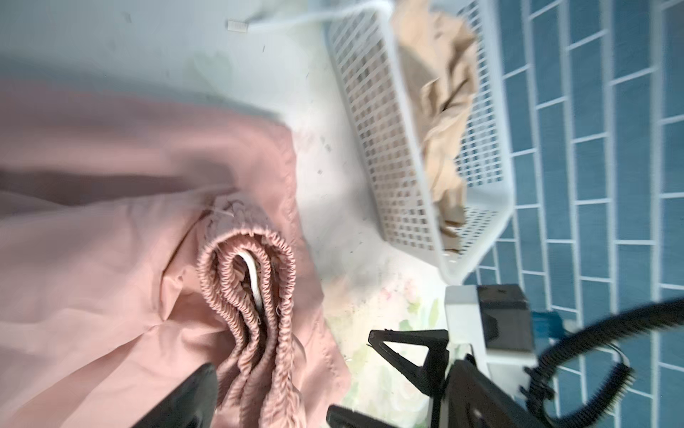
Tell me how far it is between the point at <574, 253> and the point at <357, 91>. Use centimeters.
About 48 centimeters

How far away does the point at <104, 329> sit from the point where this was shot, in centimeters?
About 13 centimeters

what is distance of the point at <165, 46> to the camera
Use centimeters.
About 18 centimeters

